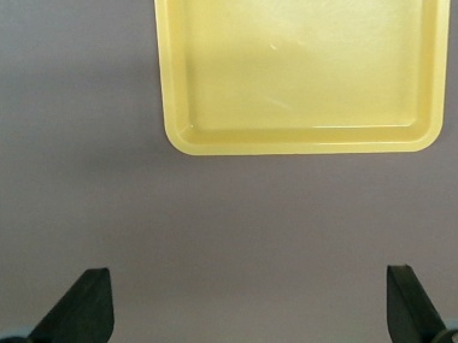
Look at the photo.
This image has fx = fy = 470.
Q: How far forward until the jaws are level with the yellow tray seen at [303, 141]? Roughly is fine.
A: 40 centimetres
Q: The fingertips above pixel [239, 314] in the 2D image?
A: yes
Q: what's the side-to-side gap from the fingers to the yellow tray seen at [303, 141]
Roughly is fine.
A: 4 centimetres right
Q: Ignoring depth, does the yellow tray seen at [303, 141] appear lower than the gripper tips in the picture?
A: no
